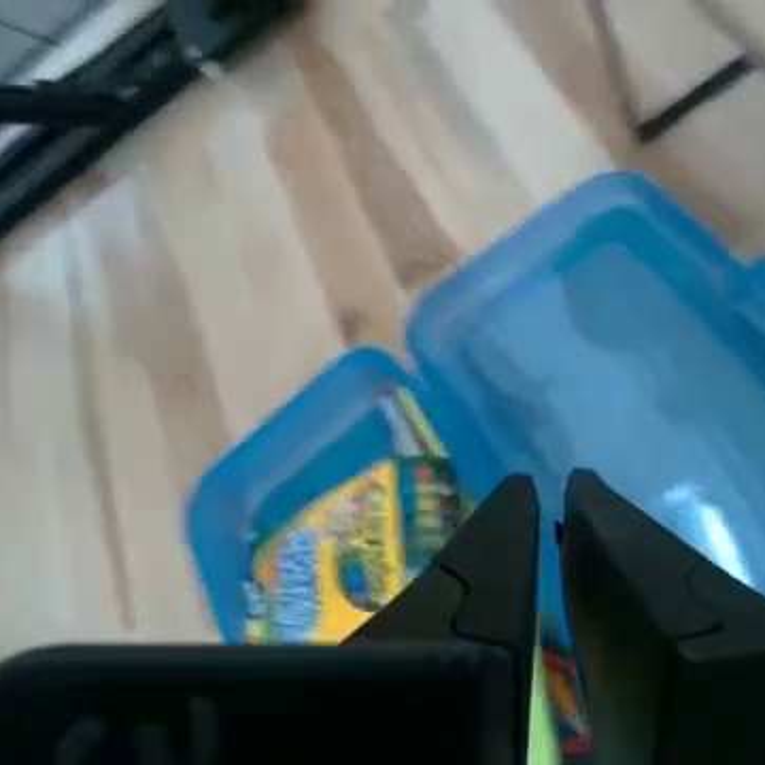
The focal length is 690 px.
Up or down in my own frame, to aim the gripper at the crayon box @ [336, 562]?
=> Down
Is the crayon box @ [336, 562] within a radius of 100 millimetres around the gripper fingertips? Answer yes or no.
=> No
